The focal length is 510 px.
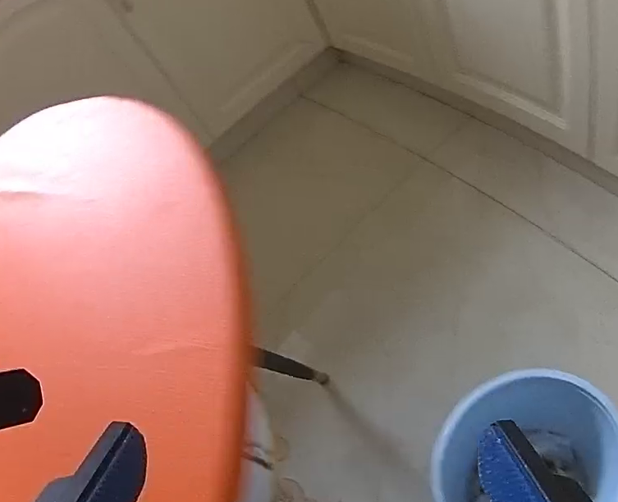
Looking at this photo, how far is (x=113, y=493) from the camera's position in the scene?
0.291 ft

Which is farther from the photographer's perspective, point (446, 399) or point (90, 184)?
point (446, 399)

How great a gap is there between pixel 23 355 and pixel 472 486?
620 mm

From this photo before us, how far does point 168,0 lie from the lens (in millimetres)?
944

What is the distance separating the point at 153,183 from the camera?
25.4 cm

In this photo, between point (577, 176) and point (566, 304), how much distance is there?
27.4 cm

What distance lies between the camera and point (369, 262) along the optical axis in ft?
3.12

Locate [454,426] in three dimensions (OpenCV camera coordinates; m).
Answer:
(0.160, 0.190, 0.514)

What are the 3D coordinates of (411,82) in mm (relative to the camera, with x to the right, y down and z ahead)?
(239, -399, 1130)

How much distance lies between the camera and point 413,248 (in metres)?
0.93

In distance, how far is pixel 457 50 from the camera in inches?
34.81

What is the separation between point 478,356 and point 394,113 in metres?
0.61

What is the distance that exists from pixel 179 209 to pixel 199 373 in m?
0.09

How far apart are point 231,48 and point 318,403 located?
0.80m

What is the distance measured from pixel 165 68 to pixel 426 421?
2.892 ft

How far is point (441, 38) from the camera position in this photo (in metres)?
0.89

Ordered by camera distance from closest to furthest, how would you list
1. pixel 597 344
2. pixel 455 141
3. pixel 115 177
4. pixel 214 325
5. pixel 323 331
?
pixel 214 325 < pixel 115 177 < pixel 597 344 < pixel 323 331 < pixel 455 141

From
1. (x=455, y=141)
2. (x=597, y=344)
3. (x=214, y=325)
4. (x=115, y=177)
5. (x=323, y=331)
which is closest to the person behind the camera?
(x=214, y=325)

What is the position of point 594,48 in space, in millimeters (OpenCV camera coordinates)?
(408, -300, 605)

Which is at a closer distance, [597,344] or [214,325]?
[214,325]

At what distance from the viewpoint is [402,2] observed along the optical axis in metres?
0.89

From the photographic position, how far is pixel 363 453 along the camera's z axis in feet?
2.51

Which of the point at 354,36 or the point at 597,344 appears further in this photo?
the point at 354,36
